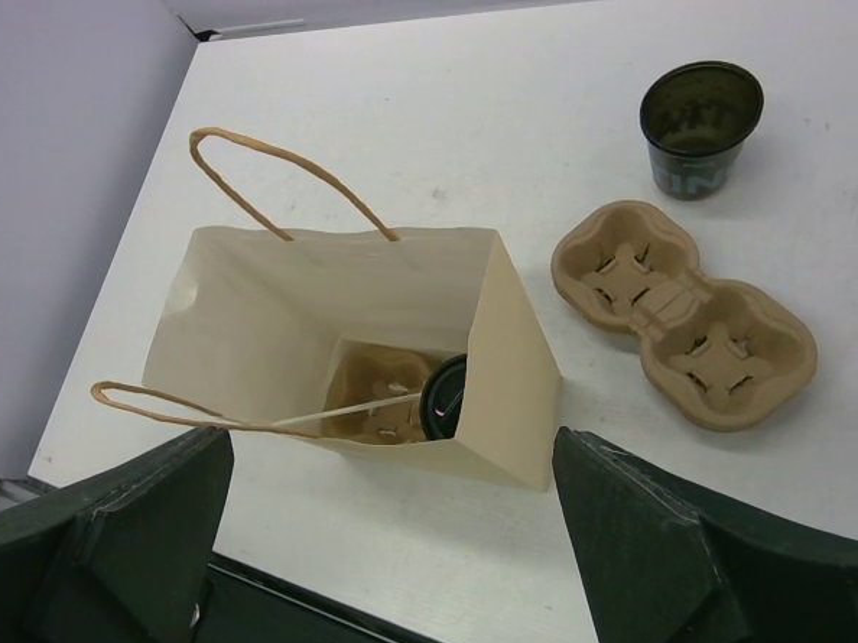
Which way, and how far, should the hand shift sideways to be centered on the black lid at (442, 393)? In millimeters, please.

right: 41

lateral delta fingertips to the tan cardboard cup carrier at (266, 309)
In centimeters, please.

left: 9.4

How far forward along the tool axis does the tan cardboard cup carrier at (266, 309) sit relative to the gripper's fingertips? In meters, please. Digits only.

0.219

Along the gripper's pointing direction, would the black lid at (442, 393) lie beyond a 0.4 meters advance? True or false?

False.

